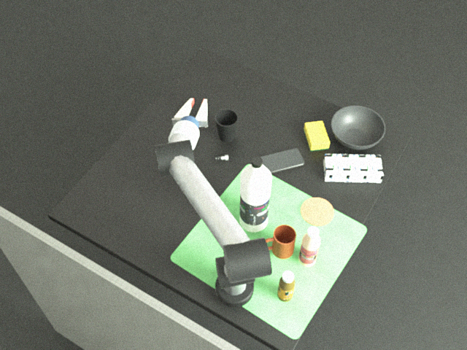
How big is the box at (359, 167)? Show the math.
Physical size ≈ 18.7 cm
Edges: (324, 167), (381, 168)
Apparent size = √((381 - 324)² + (168 - 167)²) = 57 px
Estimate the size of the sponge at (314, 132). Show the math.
Physical size ≈ 10.3 cm
Edges: (312, 122), (320, 150)
Apparent size = √((320 - 312)² + (150 - 122)²) = 29 px
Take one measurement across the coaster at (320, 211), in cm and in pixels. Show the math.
Physical size ≈ 10.4 cm
Edges: (300, 211), (333, 211)
Apparent size = 333 - 300 = 33 px
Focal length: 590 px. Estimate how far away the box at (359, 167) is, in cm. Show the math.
Distance from the camera = focal length × physical size / apparent size = 590 × 18.7 / 57 = 193.6 cm
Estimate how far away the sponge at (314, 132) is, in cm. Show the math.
Distance from the camera = focal length × physical size / apparent size = 590 × 10.3 / 29 = 209.6 cm
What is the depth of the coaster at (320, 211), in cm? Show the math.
Distance from the camera = focal length × physical size / apparent size = 590 × 10.4 / 33 = 185.9 cm
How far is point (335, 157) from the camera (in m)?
1.94
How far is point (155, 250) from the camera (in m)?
1.78
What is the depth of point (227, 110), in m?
1.98
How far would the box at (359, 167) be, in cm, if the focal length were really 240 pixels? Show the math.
Distance from the camera = focal length × physical size / apparent size = 240 × 18.7 / 57 = 78.7 cm
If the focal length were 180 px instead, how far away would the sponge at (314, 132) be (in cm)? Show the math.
Distance from the camera = focal length × physical size / apparent size = 180 × 10.3 / 29 = 63.9 cm
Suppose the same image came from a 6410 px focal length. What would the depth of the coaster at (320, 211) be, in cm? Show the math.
Distance from the camera = focal length × physical size / apparent size = 6410 × 10.4 / 33 = 2020.1 cm
